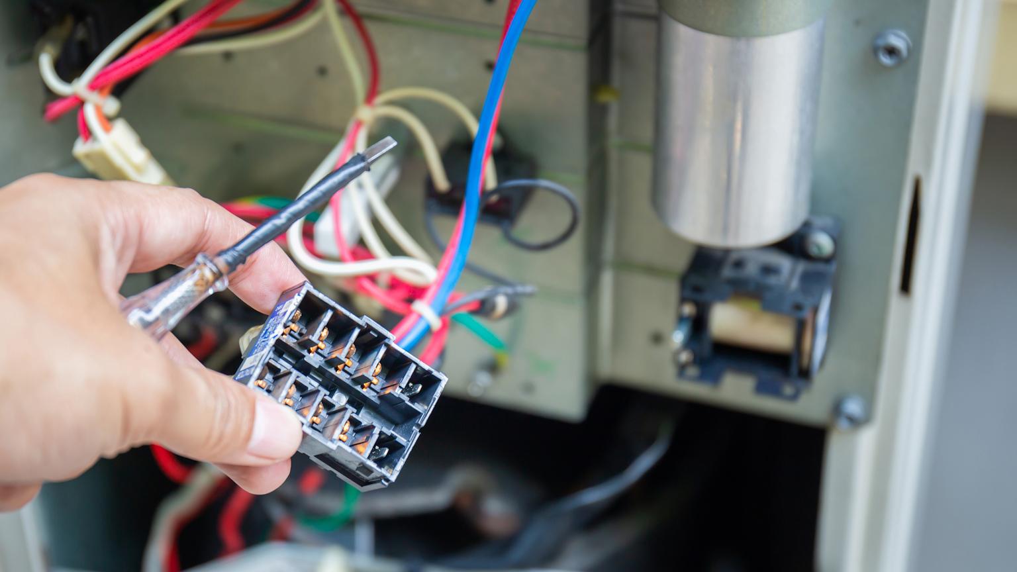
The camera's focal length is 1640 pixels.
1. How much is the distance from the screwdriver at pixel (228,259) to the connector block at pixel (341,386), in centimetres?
4.9 cm
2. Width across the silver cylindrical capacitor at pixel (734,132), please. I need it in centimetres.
4.7 cm
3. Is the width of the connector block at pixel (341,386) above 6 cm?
nope
